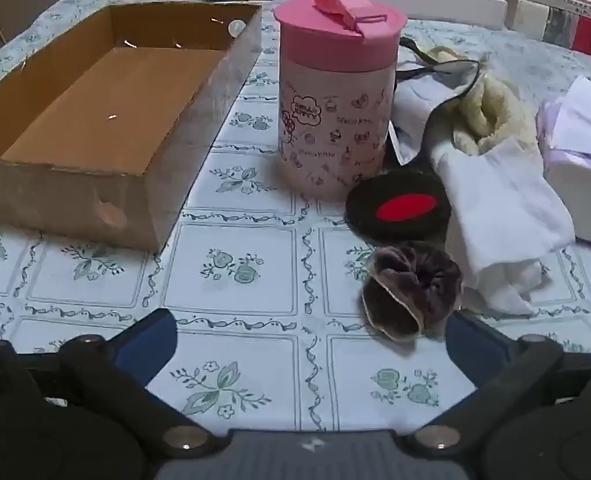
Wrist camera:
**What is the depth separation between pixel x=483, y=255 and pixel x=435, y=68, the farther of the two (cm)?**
Around 10.1cm deeper.

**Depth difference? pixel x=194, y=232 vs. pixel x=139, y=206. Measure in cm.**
Close to 4.8cm.

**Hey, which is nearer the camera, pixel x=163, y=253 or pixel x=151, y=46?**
The closer one is pixel x=163, y=253.

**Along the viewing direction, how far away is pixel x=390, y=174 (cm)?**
32.9cm or so.

